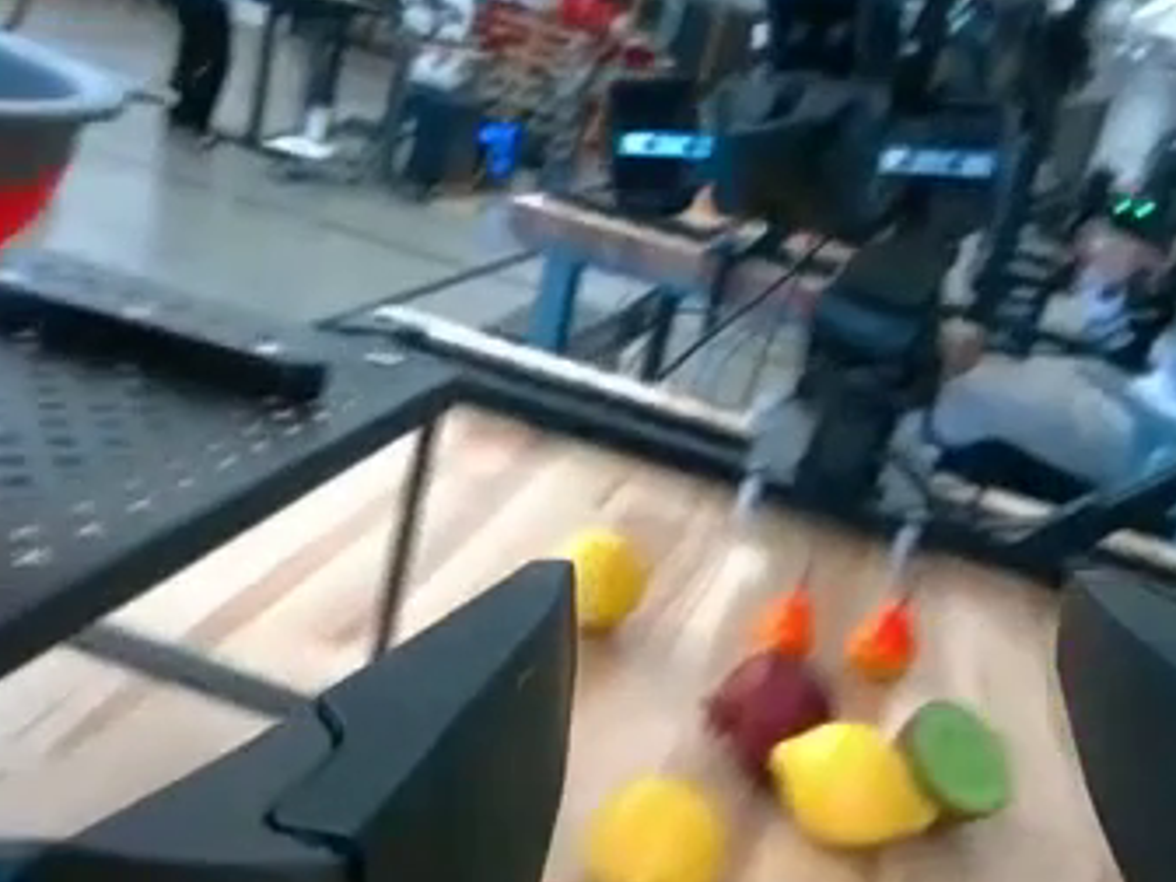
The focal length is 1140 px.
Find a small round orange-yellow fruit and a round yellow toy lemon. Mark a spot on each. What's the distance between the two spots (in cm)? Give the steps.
Small round orange-yellow fruit: at (607, 565), depth ≈ 52.8 cm
Round yellow toy lemon: at (659, 827), depth ≈ 35.5 cm
Offset in the image plane ≈ 7.2 cm
Depth offset = 52.8 − 35.5 = 17.3 cm
Distance = √(offset in the image plane² + depth offset²) = √(7.2² + 17.3²) = 18.7 cm
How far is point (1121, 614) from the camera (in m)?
0.094
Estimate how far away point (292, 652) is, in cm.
44.9
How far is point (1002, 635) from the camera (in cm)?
65.6
